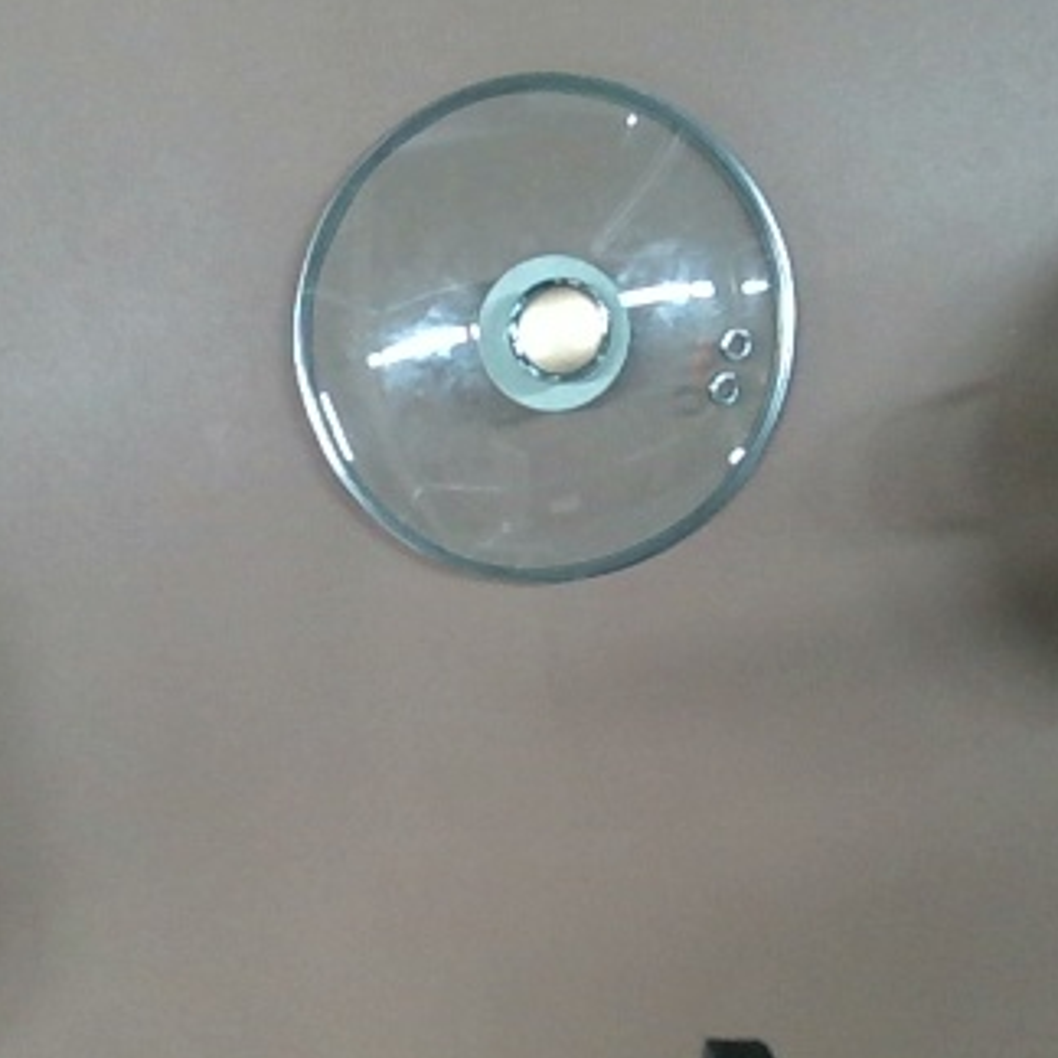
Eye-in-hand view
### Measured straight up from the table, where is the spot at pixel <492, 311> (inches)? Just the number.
1.1

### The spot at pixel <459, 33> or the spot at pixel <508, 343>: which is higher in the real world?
spot at pixel <508, 343>

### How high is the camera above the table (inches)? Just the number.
24.8

